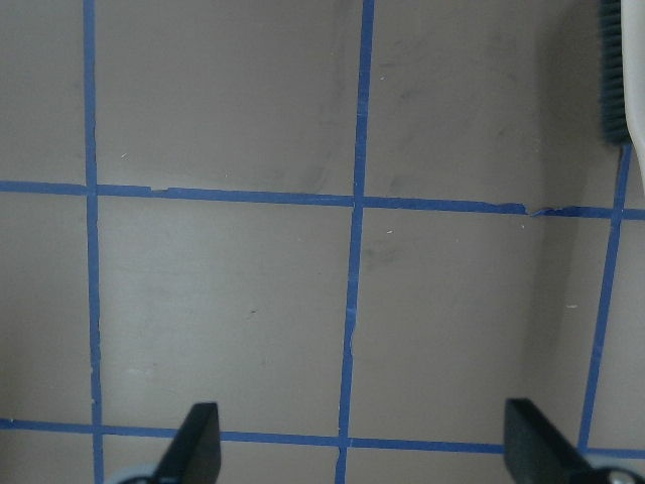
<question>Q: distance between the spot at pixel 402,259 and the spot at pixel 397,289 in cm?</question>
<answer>2.9</answer>
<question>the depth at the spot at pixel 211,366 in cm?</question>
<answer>45.4</answer>
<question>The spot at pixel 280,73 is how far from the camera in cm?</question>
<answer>41.0</answer>
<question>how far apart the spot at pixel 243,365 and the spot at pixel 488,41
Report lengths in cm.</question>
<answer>37.2</answer>
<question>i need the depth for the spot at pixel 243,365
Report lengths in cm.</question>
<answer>45.4</answer>
